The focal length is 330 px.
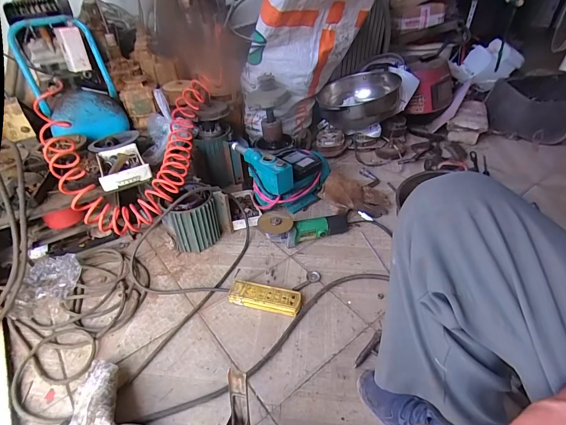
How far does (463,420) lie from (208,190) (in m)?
0.77

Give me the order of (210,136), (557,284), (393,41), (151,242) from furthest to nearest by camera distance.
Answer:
(393,41) → (210,136) → (151,242) → (557,284)

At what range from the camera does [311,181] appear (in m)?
1.07

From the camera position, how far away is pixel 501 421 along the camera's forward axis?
447 millimetres

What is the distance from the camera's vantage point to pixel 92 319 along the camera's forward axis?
80.7cm

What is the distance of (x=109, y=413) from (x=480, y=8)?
2.31 metres

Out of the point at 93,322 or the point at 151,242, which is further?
the point at 151,242

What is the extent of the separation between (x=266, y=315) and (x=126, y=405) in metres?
0.34

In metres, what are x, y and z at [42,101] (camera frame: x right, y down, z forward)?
(-0.762, -0.350, 1.034)

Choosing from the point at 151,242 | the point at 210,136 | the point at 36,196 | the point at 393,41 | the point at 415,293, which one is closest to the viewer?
the point at 415,293

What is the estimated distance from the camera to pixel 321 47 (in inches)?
46.88

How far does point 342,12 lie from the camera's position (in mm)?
1219

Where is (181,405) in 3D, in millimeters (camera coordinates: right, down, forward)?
(-201, 379, 644)

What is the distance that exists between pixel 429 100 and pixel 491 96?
284mm

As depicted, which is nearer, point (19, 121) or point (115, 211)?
point (115, 211)

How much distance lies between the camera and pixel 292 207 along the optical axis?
43.76 inches

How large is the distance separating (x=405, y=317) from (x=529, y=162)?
47.97 inches

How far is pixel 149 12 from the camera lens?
1453 mm

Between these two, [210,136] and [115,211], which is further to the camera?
[210,136]

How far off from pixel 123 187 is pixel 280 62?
2.333 feet

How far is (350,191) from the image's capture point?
1.12m

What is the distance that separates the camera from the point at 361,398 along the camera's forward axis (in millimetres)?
630

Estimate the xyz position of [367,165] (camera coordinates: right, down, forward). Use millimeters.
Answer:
(342, -192, 1333)
